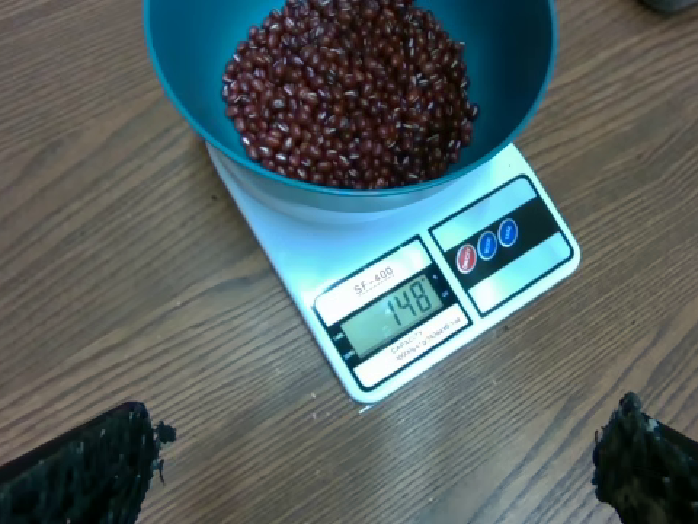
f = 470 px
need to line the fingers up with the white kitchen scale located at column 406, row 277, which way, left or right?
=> Right.
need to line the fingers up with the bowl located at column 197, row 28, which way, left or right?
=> Left.
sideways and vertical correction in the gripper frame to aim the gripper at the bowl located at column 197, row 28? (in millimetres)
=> Left by 87 millimetres, up by 74 millimetres.
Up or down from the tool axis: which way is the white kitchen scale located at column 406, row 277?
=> Down.
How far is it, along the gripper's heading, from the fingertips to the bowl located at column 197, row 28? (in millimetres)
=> 170 millimetres.
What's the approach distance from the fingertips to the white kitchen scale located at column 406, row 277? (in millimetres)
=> 150 millimetres.
